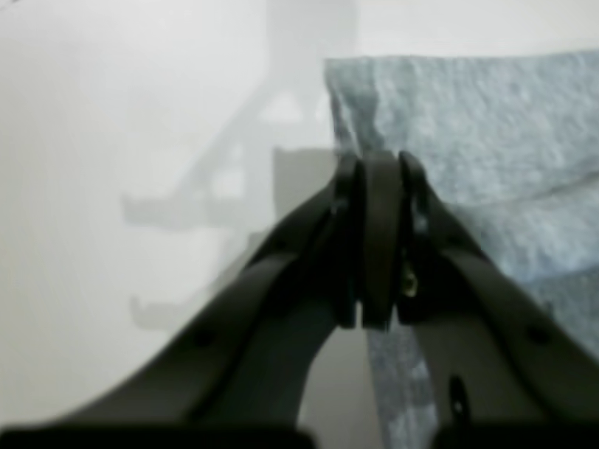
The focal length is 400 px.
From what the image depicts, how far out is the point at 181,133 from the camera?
18.8cm

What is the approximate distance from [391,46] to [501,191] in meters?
0.07

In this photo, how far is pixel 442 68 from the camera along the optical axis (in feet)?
0.49

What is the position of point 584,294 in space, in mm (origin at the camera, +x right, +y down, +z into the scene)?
(113, 28, 143)

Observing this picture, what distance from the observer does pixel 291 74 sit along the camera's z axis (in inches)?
6.72

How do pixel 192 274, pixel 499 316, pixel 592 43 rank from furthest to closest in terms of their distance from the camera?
1. pixel 192 274
2. pixel 592 43
3. pixel 499 316

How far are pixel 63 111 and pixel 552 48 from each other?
217 millimetres

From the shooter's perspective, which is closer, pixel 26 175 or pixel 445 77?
pixel 445 77

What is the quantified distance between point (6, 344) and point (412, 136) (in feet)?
0.73

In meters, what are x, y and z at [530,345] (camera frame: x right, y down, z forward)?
(0.036, 0.019, 0.057)

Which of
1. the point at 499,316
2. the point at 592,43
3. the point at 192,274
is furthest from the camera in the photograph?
the point at 192,274

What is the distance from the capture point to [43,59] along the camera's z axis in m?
0.20

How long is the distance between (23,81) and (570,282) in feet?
0.84

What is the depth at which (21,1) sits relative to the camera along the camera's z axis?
0.20 m

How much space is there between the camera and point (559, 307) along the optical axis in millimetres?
145

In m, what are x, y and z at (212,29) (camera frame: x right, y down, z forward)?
(-0.036, -0.084, 0.179)

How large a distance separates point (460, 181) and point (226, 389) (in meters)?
0.12

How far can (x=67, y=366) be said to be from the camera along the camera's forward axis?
0.22 m

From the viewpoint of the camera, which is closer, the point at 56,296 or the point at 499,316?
the point at 499,316

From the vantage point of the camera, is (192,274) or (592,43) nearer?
(592,43)

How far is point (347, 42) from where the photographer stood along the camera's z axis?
0.533ft

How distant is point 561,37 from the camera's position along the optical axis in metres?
0.14

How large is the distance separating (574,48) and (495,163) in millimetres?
58
